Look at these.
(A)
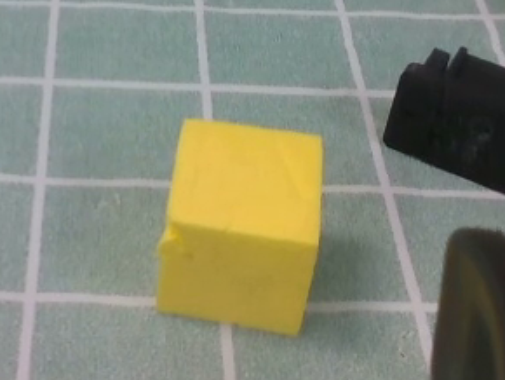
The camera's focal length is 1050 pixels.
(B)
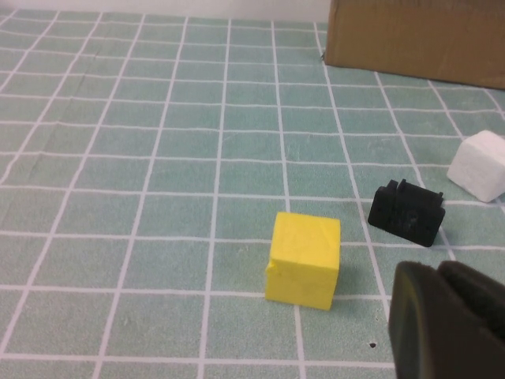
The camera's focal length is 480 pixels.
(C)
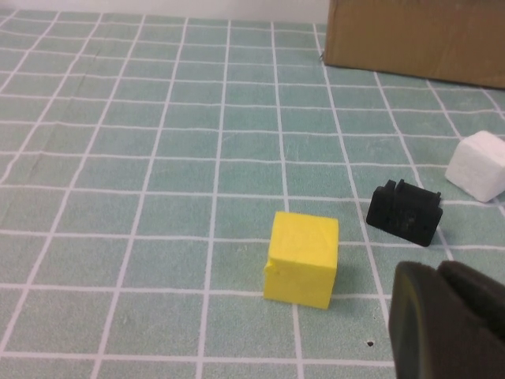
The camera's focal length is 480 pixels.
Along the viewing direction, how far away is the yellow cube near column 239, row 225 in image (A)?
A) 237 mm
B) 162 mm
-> A
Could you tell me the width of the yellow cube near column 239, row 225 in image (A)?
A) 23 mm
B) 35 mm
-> B
